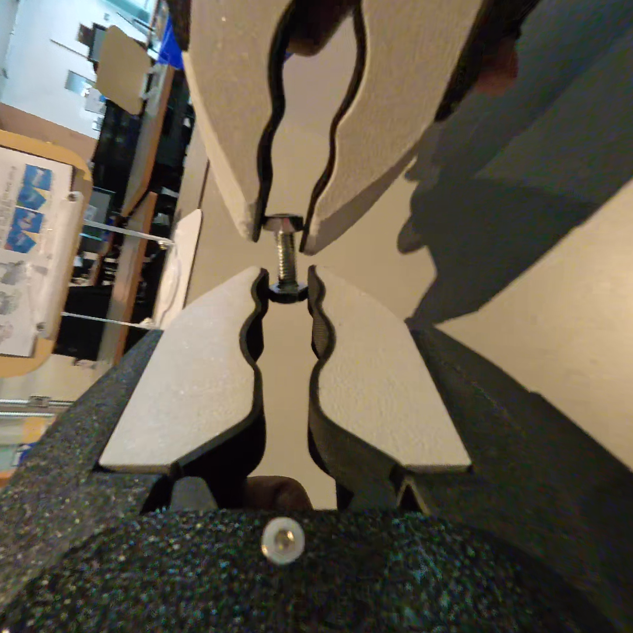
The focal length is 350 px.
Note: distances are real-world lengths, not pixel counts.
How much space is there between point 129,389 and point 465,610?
6.9 centimetres

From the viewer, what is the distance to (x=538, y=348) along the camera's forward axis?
0.408 ft

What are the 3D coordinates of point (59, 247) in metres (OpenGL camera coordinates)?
(-0.373, 0.100, -0.470)

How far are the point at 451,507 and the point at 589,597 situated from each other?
1.9 centimetres

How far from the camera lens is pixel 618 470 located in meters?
0.105

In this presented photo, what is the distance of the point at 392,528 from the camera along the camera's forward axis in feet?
0.178

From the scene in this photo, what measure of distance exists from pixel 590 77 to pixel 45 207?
597mm

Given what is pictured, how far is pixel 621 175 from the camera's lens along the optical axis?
4.50 inches

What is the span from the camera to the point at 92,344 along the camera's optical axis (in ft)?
8.083

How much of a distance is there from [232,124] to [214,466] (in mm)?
85

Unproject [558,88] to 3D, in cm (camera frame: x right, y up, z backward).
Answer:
(8.6, 8.3, -13.3)

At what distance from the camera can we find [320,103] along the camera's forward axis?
10.60 inches

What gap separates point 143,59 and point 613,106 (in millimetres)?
2227

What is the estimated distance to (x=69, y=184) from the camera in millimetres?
475

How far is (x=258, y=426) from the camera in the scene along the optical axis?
74 millimetres

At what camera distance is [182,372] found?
80 mm

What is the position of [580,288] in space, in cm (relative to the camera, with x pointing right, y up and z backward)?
(8.1, 0.9, -11.8)
